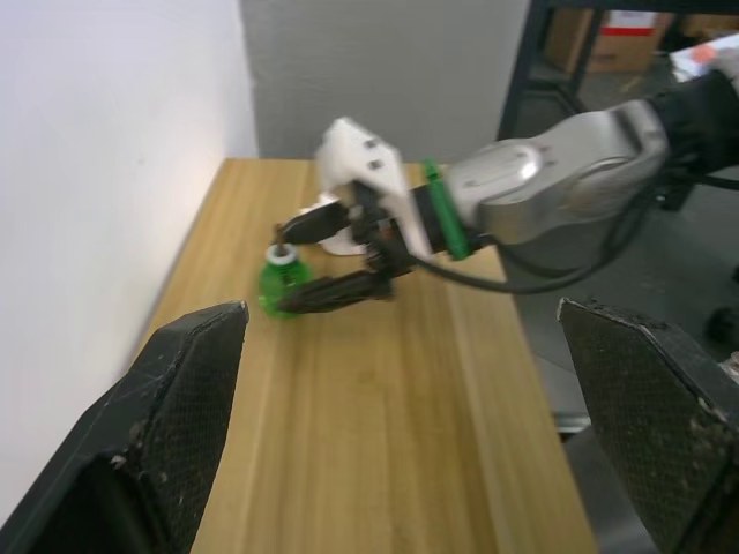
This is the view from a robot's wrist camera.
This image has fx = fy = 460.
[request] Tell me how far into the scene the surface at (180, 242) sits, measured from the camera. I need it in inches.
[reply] 16.1 inches
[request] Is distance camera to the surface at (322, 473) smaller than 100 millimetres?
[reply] no
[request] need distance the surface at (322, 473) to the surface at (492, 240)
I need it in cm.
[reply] 18.0 centimetres
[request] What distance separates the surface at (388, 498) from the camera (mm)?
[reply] 262 millimetres
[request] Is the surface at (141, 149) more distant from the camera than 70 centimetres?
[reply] no
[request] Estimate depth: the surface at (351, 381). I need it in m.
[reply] 0.317 metres
